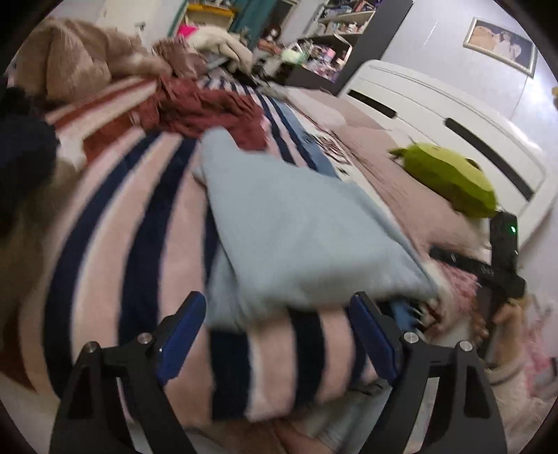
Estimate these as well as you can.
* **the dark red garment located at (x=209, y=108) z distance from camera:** 36.1 cm
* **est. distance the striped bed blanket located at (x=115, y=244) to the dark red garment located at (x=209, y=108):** 34.0 cm
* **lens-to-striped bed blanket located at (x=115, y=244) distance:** 14.8 cm
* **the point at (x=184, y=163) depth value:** 27.6 cm
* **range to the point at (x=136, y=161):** 23.4 cm
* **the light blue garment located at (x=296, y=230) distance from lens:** 19.6 cm
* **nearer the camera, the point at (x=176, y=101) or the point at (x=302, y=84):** The point at (x=176, y=101)
